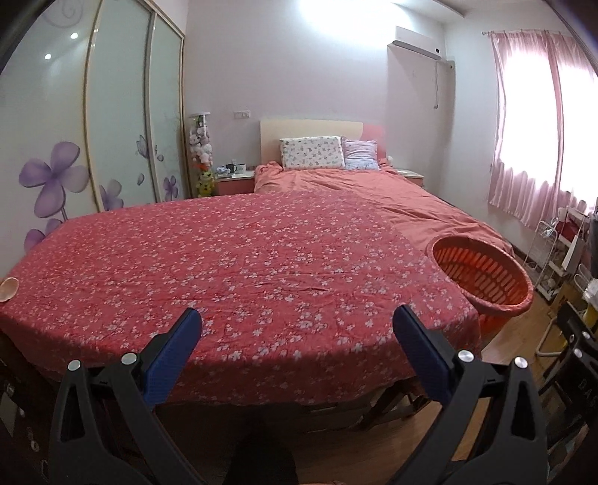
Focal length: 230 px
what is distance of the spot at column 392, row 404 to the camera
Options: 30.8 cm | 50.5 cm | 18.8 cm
50.5 cm
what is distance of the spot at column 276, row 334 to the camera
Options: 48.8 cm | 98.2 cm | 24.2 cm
24.2 cm
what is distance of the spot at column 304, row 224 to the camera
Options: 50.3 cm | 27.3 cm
50.3 cm
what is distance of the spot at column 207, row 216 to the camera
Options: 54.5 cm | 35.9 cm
54.5 cm
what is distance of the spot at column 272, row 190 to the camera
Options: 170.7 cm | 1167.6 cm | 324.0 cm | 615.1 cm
170.7 cm
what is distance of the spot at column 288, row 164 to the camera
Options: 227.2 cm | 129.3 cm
227.2 cm
